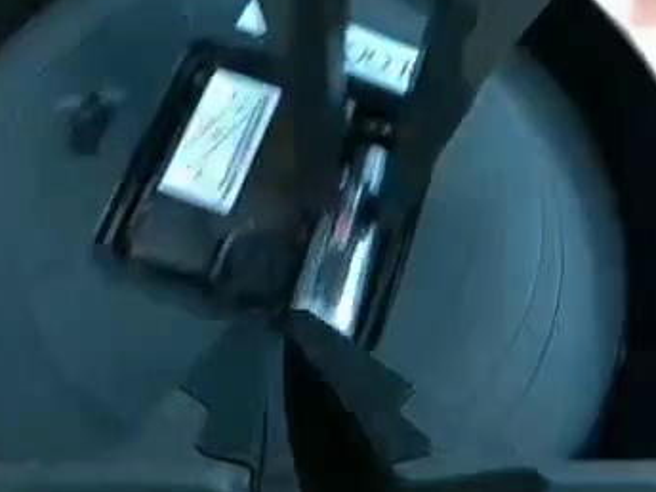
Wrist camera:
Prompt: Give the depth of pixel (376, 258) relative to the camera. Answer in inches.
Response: About 5.7 in.

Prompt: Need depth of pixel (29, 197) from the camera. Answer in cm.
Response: About 14.5 cm.

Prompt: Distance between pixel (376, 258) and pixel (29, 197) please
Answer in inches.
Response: About 3.4 in.

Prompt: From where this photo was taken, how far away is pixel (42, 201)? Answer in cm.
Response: About 14.5 cm.

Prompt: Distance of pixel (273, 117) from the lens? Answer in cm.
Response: About 14.5 cm.

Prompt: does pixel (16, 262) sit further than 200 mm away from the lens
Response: No.

